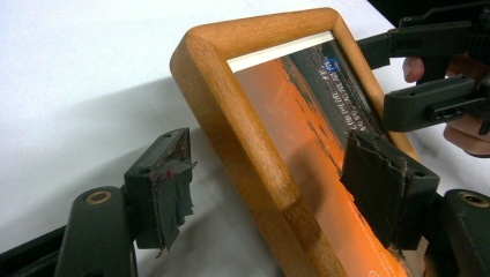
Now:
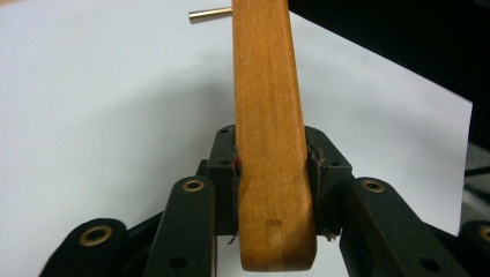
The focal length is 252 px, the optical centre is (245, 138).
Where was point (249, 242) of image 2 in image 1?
moved
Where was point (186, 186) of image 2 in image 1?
on the gripper
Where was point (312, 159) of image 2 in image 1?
on the gripper
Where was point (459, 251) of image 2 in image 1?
on the gripper
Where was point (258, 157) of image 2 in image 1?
moved
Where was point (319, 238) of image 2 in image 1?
hidden
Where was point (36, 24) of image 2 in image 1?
out of view
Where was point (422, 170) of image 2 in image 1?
out of view
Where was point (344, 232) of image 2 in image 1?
on the gripper
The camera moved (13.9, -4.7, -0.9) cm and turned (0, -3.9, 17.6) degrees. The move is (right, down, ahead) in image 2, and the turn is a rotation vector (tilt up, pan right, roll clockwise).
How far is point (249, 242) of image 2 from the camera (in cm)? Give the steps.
Match in image 1: it moved, so can't triangulate
Depth by eye ≈ 7.8 cm
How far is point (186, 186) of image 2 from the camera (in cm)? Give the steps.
Match in image 1: it moves with the camera, so can't triangulate
Depth by eye ≈ 7.5 cm
